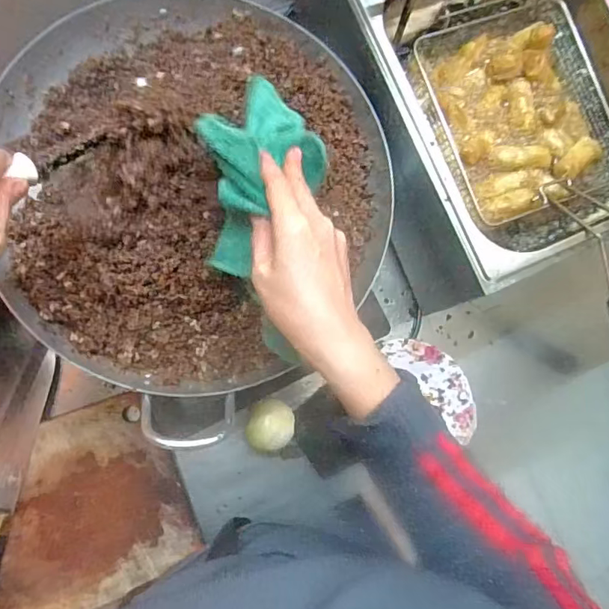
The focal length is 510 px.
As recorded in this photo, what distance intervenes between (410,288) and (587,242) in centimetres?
20.5

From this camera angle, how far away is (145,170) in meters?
0.39

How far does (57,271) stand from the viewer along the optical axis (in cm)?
44.8

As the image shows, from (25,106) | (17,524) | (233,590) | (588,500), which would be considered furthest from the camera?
(588,500)

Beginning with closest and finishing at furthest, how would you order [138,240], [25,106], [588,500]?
[138,240]
[25,106]
[588,500]

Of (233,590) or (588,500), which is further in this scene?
(588,500)

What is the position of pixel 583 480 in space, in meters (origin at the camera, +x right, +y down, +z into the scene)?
(0.743, 0.471, 1.358)

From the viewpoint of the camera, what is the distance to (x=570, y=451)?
136.7 cm

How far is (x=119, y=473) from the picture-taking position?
0.55 meters

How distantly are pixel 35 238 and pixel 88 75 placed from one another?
0.17 metres

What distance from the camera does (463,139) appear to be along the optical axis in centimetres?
54.0

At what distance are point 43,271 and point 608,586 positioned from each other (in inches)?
63.38

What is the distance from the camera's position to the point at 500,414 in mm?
1485

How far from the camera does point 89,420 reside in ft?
1.82

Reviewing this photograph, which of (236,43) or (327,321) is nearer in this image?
(327,321)

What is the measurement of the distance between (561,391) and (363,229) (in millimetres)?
1105

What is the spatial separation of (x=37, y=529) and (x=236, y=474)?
0.722 ft

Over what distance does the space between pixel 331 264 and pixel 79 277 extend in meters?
0.24

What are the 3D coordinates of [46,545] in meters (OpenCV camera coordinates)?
(-0.279, 0.261, 0.528)

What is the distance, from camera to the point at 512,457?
4.808 feet

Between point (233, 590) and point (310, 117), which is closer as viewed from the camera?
point (233, 590)

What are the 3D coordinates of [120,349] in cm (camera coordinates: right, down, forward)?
(-17.0, 4.2, 45.9)

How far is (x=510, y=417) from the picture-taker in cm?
146.4
